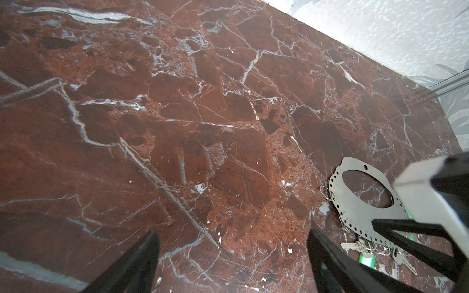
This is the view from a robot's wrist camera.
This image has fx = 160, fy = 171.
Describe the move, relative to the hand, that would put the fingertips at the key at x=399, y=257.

0.253 metres right / 0.166 metres down / 0.087 metres forward

